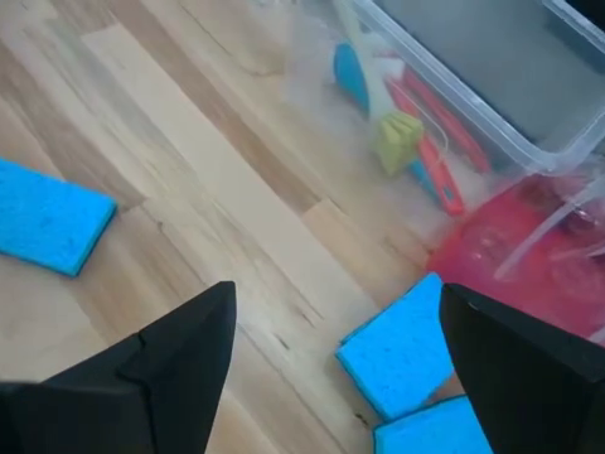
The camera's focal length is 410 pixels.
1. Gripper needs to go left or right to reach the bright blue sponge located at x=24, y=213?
left
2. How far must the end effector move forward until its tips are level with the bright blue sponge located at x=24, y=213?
18 centimeters
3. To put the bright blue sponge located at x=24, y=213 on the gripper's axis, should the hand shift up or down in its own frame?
down
